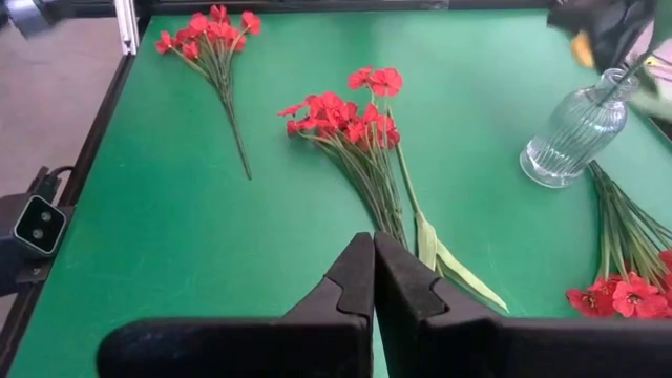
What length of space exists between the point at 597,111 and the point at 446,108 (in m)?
0.179

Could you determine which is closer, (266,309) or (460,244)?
(266,309)

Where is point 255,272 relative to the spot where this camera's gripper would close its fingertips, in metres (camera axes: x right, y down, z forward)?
(-0.090, 0.057, 0.209)

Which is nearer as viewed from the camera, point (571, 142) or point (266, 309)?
point (266, 309)

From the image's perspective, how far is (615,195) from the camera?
36.7cm

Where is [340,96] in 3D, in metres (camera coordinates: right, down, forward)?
(0.000, -0.132, 0.470)

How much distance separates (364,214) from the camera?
0.359m

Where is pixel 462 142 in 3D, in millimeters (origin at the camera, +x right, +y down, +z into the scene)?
(153, -62, 427)

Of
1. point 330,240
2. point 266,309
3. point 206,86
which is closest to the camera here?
point 266,309

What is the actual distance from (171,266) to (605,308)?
1.279ft

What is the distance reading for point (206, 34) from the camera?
1.619 feet

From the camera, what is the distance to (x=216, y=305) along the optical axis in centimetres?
29.9

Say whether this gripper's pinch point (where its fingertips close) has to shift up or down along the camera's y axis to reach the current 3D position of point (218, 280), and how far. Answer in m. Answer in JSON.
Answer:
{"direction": "down", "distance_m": 0.063}

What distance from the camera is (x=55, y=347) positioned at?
27.4cm

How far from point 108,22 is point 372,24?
0.447 m

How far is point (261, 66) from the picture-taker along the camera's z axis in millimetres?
502

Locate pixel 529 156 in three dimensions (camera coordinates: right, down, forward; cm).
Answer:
(22.0, -4.1, 39.4)

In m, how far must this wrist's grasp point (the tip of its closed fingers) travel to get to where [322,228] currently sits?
0.241

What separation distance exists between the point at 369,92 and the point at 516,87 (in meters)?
0.219

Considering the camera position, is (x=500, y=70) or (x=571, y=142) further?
(x=500, y=70)

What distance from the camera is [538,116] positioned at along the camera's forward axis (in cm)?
46.1

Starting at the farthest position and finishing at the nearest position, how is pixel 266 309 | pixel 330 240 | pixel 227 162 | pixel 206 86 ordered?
pixel 206 86, pixel 227 162, pixel 330 240, pixel 266 309

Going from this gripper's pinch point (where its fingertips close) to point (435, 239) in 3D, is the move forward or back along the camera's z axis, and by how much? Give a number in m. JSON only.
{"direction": "forward", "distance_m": 0.223}

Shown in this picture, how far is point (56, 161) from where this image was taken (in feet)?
1.281

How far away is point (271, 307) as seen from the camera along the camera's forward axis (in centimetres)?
30.0

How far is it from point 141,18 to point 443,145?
529 millimetres

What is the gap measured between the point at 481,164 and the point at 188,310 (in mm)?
348
